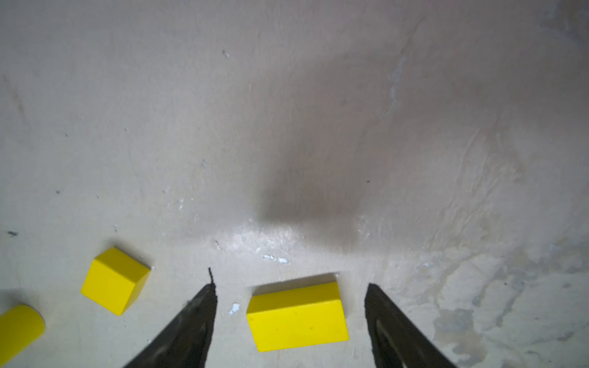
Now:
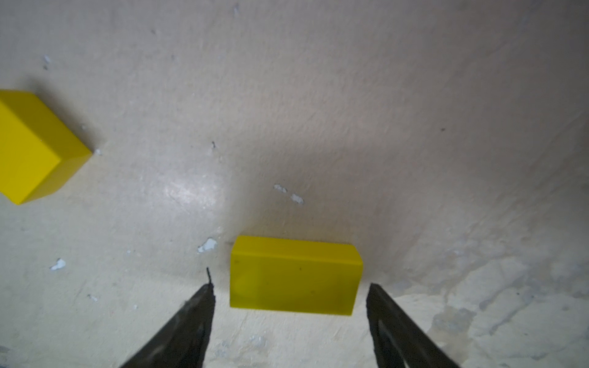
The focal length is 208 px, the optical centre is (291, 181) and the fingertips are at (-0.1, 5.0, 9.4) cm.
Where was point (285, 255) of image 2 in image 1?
[282, 306]
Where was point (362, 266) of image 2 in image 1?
[342, 300]
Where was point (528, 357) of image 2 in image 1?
[552, 340]
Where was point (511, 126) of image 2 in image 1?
[422, 160]
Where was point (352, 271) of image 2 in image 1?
[334, 306]
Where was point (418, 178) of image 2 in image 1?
[366, 219]
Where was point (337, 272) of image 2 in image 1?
[323, 309]
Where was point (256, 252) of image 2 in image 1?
[263, 309]
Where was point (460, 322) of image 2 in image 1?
[462, 321]
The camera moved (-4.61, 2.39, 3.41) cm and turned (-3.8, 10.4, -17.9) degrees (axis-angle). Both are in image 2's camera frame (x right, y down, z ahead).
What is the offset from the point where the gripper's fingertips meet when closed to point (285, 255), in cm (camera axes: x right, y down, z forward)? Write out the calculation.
Same point in image 1: (282, 306)
Lens distortion: small
With the camera's turn undone = (282, 306) rotated by (3.8, -10.4, 17.9) degrees = (209, 278)
Parallax in x = 209 - 285 = -76 px
Pixels from centre = 209 - 291 = -82 px
Depth = (focal length × move right - pixels from centre × move ahead) / parallax = (208 × (-4.61) - (-82) × 3.41) / (-76) = (-958.88 - (-279.62)) / (-76) = -679.26 / (-76) = 8.9 cm
Right of the camera ≈ -0.2 cm
Down from the camera ≈ 3.0 cm
Offset = (right, down, depth) - fingertips = (-0.2, 3.0, 8.9) - (-0.1, 5.0, 9.4) = (-0.1, -2.0, -0.5) cm
Between the fingers? no
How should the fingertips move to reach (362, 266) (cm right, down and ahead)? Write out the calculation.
Same point in image 1: (342, 300)
Lens distortion: small
With the camera's turn undone = (342, 300) rotated by (3.8, -10.4, 17.9) degrees = (268, 285)
Parallax in x = 268 - 362 = -94 px
Pixels from centre = 268 - 291 = -23 px
Depth = (focal length × move right - pixels from centre × move ahead) / parallax = (208 × (-4.61) - (-23) × 3.41) / (-94) = (-958.88 - (-78.43)) / (-94) = -880.45 / (-94) = 9.4 cm
Right of the camera ≈ 3.2 cm
Down from the camera ≈ 3.6 cm
Offset = (right, down, depth) - fingertips = (3.2, 3.6, 9.4) - (-0.1, 5.0, 9.4) = (3.3, -1.4, 0.0) cm
Between the fingers? maybe
